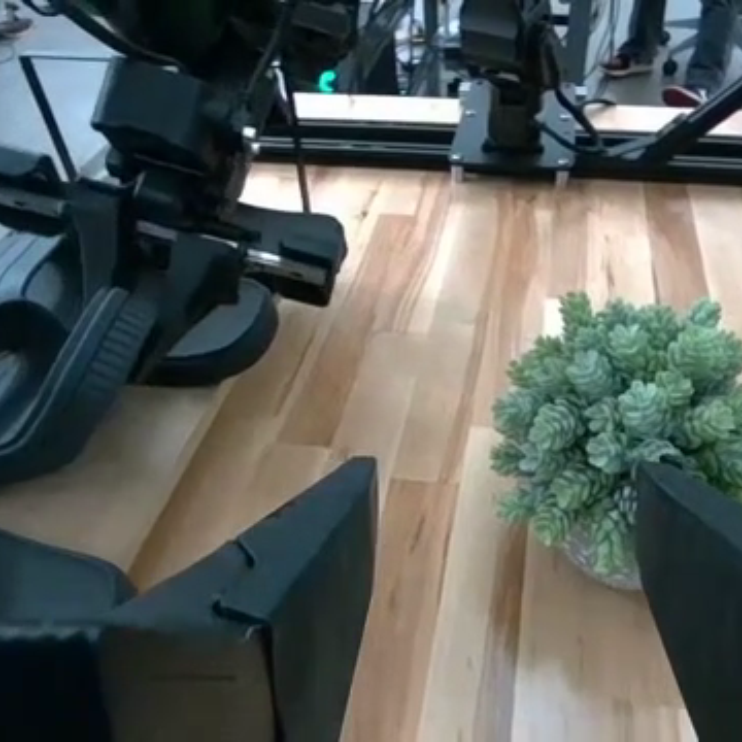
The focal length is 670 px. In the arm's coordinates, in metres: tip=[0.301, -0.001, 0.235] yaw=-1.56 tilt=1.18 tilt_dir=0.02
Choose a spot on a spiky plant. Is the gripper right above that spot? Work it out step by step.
Spiky plant: at (623, 398)
Going straight down, the gripper lands: below the image
Error right in the image ≈ 0.057 m
Error up in the image ≈ 0.135 m
Image right, in the arm's axes = (cos(yaw), sin(yaw)) = (cos(-1.56), sin(-1.56)) = (0.011, -1.000)
Image up, in the arm's axes = (-sin(yaw), cos(yaw)) = (1.000, 0.011)
Move = error right × image right + error up × image up = 0.057 × (0.011, -1.000) + 0.135 × (1.000, 0.011) = (0.136, -0.056) m
Target = tip + move = (0.301, -0.001) + (0.136, -0.056) = (0.437, -0.057) m
Length of the move = √(0.136² + (-0.056)²) = 0.147 m
Lined up (within 0.02 m)? 0.147 ≥ 0.02, so no
